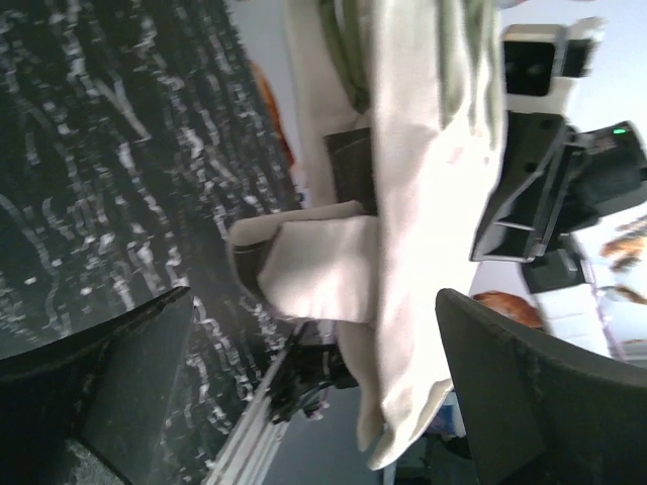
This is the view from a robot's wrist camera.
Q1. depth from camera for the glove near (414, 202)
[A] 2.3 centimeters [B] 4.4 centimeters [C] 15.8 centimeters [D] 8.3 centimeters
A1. [C]

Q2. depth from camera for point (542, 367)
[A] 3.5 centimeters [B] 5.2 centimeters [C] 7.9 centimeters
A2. [C]

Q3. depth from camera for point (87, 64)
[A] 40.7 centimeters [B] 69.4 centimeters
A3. [A]

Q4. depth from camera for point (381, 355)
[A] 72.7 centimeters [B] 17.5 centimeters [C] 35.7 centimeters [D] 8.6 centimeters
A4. [B]

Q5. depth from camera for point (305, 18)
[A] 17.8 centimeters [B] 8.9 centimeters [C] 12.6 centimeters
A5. [A]

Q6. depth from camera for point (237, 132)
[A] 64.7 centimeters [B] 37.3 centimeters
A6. [A]

